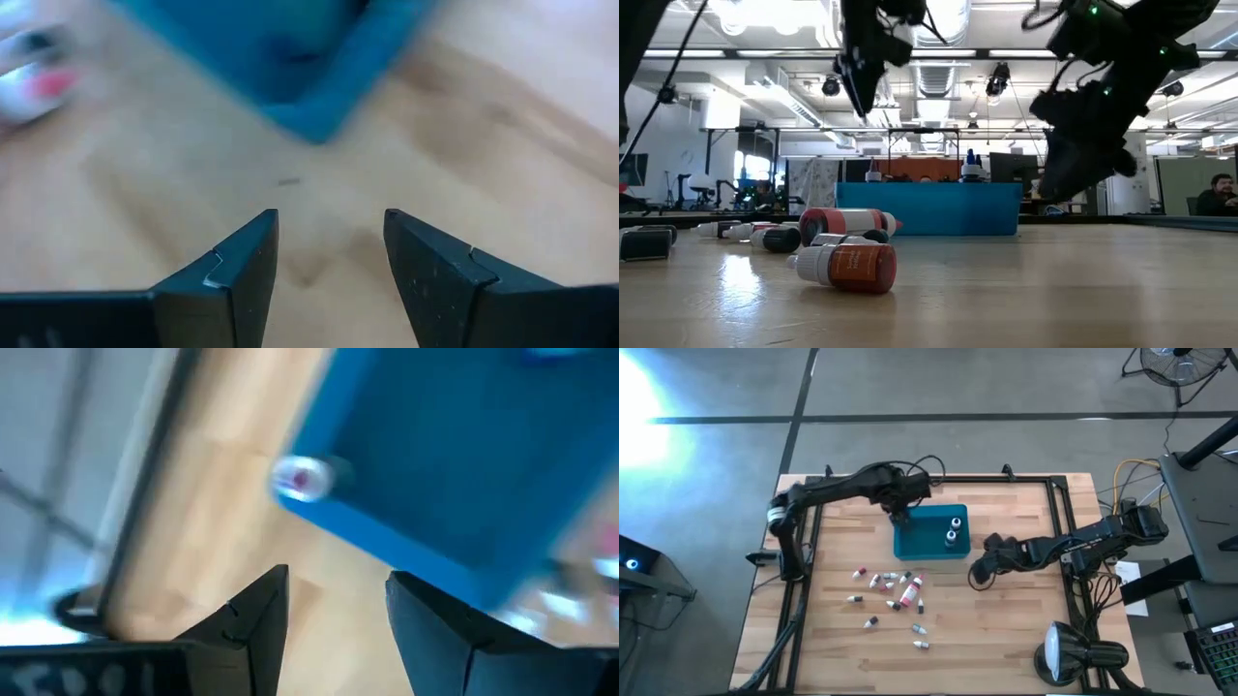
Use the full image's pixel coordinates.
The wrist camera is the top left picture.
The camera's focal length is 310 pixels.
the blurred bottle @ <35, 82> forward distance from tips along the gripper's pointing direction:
0.103 metres
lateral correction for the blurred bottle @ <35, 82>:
left
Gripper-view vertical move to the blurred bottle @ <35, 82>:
up
